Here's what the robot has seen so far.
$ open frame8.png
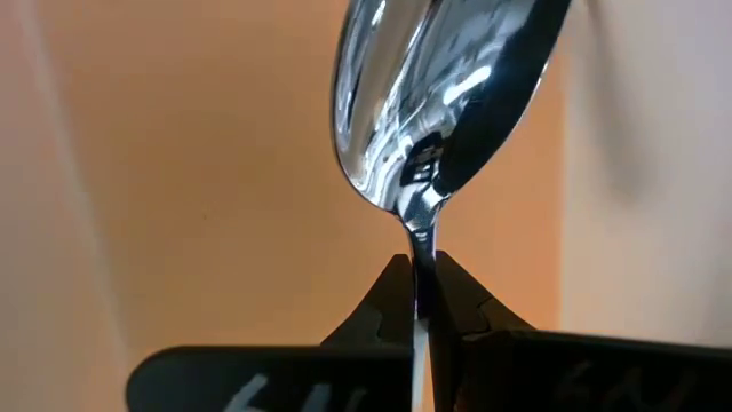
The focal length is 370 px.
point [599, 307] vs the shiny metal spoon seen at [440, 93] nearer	shiny metal spoon seen at [440, 93]
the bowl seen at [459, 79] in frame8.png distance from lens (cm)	8.3
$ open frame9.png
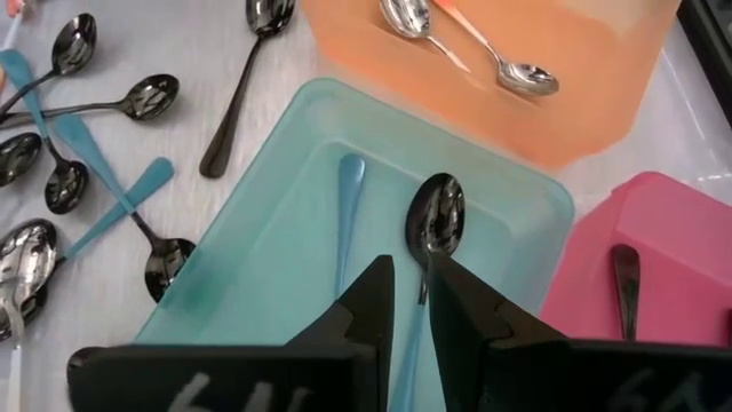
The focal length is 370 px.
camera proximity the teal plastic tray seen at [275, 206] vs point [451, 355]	point [451, 355]
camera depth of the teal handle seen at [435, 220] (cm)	25.5
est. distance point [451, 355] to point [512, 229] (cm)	21.8
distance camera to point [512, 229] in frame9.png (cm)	27.9
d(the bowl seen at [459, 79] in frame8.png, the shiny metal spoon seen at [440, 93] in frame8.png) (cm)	0.5
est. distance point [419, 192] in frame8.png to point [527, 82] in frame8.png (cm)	3.5
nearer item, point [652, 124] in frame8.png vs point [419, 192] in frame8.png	point [419, 192] in frame8.png
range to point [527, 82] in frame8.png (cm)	8.4
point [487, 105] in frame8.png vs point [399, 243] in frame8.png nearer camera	point [487, 105] in frame8.png
